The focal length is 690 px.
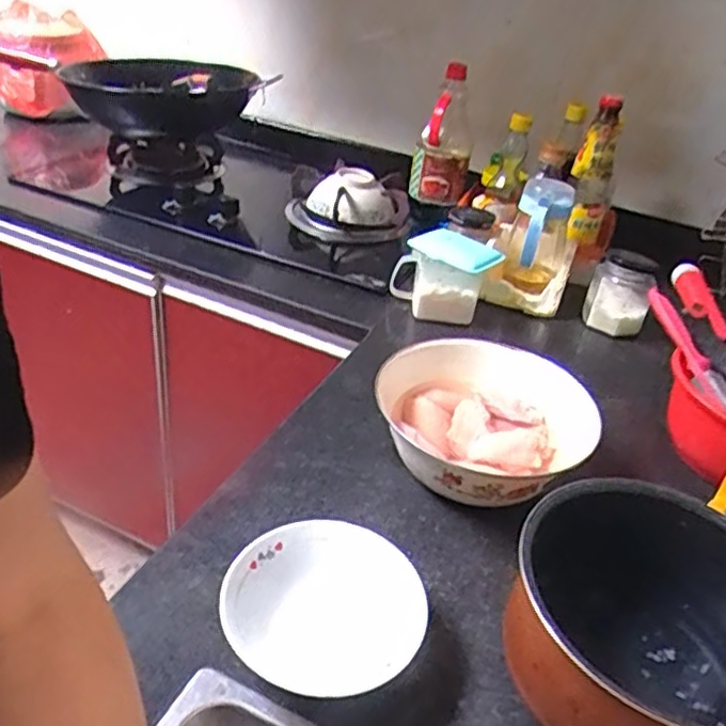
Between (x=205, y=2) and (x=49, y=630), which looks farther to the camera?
(x=205, y=2)

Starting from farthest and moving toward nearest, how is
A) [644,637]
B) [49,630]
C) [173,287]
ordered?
[173,287] → [644,637] → [49,630]

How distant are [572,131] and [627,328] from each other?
0.30 meters

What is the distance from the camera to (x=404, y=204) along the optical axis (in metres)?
1.12

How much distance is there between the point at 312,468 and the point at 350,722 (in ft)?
0.84

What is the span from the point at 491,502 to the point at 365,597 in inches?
6.62

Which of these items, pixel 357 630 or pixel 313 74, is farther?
pixel 313 74

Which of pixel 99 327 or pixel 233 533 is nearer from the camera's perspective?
pixel 233 533

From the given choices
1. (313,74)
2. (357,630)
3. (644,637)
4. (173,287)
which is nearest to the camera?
(357,630)

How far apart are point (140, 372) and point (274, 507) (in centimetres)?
59.5

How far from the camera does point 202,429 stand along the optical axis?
1.11 m

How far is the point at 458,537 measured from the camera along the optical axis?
635mm

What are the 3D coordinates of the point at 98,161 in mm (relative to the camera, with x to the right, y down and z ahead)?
(-572, -435, 1494)

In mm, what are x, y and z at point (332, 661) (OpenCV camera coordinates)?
(-21, 208, 481)

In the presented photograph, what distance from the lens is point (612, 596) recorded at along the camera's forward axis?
1.973ft

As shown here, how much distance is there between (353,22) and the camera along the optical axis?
4.285 feet

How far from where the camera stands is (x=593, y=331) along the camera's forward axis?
96.0cm

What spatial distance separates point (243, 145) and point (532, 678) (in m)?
1.18

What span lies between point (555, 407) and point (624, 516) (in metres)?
0.16

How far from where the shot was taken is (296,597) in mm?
530

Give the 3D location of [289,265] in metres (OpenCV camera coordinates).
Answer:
(-0.110, -0.147, 1.043)

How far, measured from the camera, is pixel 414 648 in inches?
19.36

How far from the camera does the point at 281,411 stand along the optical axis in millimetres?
1056
